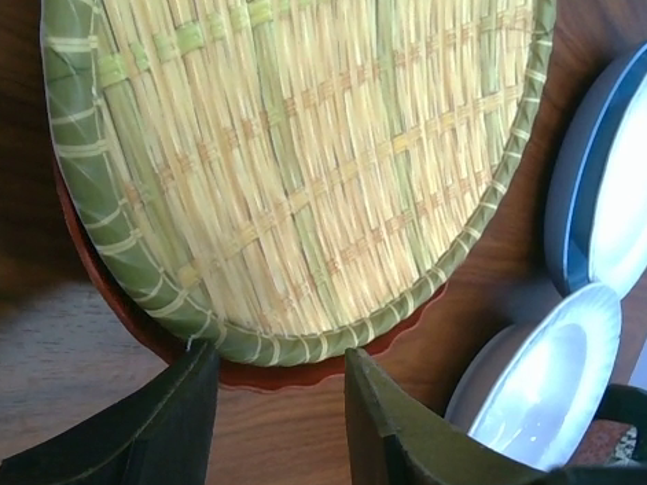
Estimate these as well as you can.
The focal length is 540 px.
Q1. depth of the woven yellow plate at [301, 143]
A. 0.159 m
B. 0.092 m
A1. A

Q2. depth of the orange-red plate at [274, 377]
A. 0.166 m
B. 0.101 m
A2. A

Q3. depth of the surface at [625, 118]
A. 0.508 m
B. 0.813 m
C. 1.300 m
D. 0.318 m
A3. D

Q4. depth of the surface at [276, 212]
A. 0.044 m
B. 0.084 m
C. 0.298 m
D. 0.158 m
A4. D

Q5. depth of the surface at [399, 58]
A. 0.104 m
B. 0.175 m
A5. B

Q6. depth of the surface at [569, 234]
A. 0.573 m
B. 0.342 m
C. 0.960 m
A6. B

